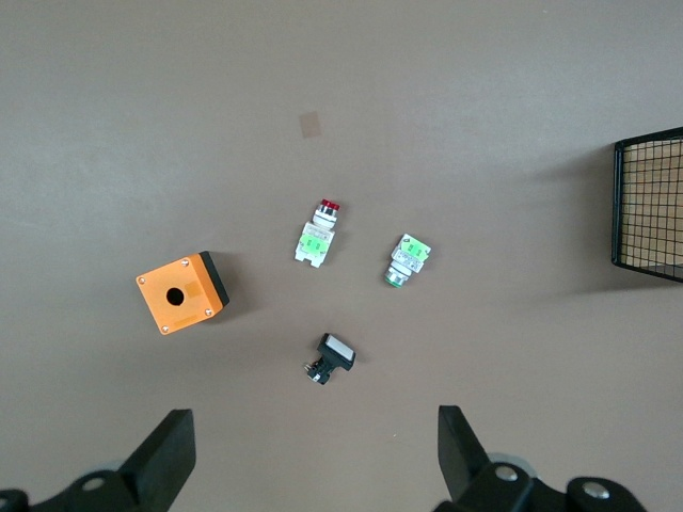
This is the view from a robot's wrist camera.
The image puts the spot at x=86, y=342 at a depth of 56.7 cm.
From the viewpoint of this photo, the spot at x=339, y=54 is 50.1 cm away.
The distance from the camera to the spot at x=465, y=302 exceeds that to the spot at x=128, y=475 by 43.3 cm.
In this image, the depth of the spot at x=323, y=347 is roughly 52.8 cm.
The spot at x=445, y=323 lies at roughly 55.1 cm from the camera.
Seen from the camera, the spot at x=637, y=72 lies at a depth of 49.7 cm.
